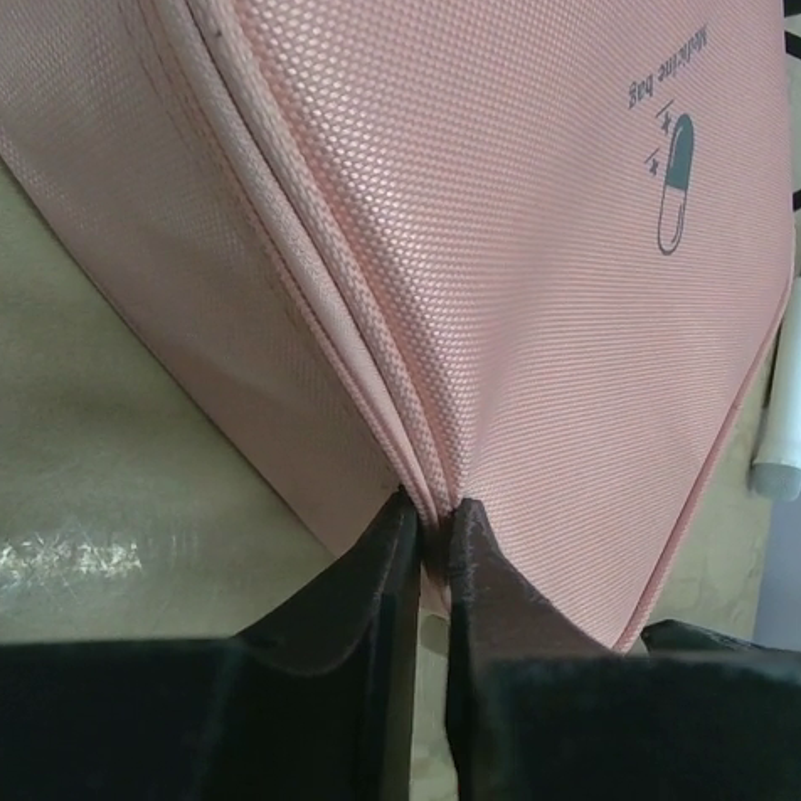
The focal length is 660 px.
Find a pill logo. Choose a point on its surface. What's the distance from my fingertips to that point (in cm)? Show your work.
Where the fingertips would meet: pixel (435, 511), depth ≈ 14.8 cm
Pill logo: pixel (680, 157), depth ≈ 19.5 cm
Ahead = object depth - fingertip depth = 19.5 - 14.8 = 4.7 cm
Right of the fingertips ≈ 7.1 cm
Down from the fingertips ≈ -9.8 cm
Straight-line distance = √(ahead² + right² + down²) = √(4.7² + 7.1² + (-9.8)²) = 13.0 cm
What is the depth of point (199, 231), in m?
0.12
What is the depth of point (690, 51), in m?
0.19
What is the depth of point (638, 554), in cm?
20.7
